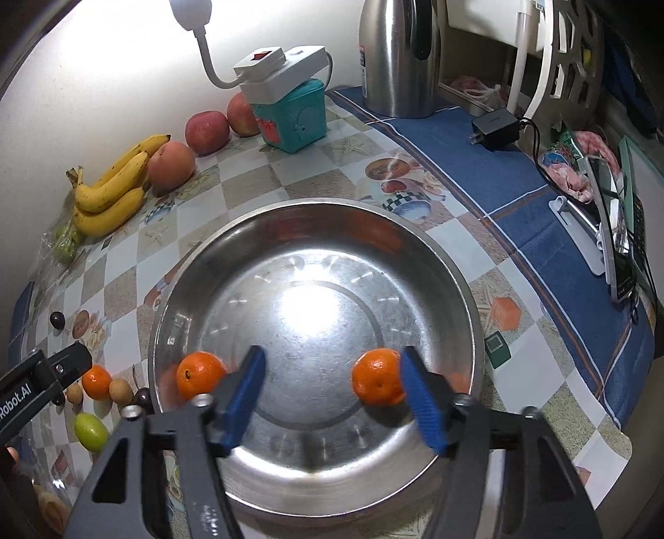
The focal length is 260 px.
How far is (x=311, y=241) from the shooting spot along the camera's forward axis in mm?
214

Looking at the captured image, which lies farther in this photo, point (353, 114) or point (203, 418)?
point (353, 114)

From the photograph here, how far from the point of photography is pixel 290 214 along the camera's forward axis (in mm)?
205

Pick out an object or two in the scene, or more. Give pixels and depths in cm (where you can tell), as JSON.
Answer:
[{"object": "steel bowl", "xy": [436, 257], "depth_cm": 16.6}, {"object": "steel kettle", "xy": [399, 58]}]

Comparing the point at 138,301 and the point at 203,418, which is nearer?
the point at 203,418

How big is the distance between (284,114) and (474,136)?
26.0cm

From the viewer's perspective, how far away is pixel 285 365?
17.6 centimetres

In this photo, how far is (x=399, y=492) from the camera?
0.101 m

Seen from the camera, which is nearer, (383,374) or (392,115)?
(383,374)

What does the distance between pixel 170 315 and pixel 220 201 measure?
15.2cm

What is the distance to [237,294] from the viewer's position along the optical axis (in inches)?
8.09

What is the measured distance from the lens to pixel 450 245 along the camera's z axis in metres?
0.205

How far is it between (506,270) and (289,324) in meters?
0.192

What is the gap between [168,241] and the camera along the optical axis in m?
0.249

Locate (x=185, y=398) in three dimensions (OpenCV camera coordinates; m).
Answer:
(-0.104, 0.081, 0.148)

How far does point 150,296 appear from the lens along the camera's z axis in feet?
0.713

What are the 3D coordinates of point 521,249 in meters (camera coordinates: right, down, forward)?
(0.186, -0.035, 0.196)

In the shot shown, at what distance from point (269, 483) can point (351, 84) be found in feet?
2.039
